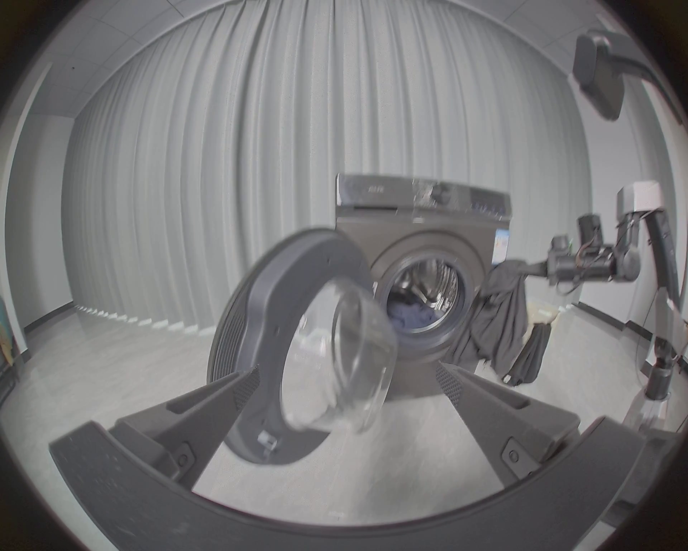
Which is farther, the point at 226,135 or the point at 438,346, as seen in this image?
the point at 226,135

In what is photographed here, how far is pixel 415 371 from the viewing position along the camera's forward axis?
64.1cm

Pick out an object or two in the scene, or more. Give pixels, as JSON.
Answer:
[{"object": "screw", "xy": [512, 453]}]

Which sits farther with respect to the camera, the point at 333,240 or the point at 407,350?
the point at 407,350

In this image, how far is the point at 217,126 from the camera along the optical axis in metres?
0.798

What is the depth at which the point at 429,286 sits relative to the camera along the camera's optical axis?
876 mm

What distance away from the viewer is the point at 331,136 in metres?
0.875

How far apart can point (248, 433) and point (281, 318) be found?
0.145 metres

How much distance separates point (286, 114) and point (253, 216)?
0.622m

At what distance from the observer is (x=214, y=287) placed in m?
1.036

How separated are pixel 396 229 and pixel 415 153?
0.749m

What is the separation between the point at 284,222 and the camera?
100.5 centimetres

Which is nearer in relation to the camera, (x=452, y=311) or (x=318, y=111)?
(x=452, y=311)

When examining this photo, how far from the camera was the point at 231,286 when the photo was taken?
1.038 meters

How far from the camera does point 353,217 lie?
501 mm

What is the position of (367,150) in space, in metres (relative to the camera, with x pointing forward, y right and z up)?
(0.889, 0.126, 0.666)

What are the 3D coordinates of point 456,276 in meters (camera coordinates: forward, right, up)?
(0.580, 0.386, -0.007)

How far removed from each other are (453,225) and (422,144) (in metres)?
0.740
